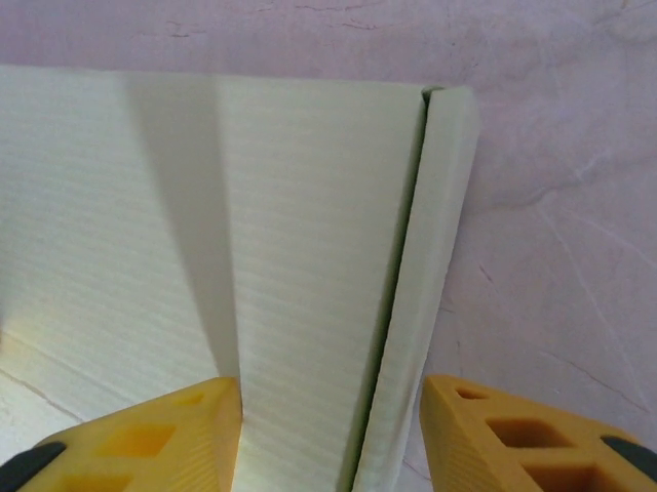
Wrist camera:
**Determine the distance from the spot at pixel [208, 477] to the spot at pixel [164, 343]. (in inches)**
1.5 inches

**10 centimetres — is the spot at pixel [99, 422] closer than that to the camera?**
yes

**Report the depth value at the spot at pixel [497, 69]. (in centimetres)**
10.5 centimetres

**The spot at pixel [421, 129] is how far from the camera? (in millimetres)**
70 millimetres

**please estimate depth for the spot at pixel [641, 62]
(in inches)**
3.6 inches

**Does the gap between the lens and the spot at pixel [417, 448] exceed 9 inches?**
no

